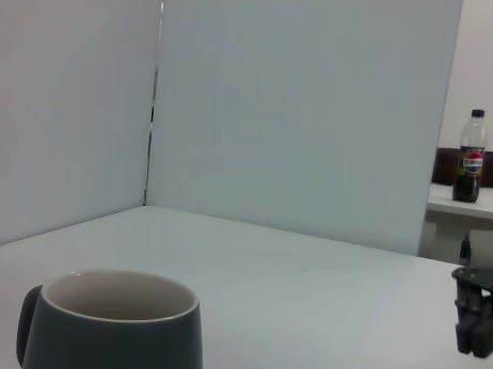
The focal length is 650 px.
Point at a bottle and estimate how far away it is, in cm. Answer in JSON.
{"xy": [473, 138], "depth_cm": 165.3}
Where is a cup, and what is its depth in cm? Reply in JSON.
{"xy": [110, 338], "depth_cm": 28.8}
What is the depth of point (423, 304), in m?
0.64
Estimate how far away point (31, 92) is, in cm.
70.6
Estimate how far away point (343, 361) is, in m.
0.49
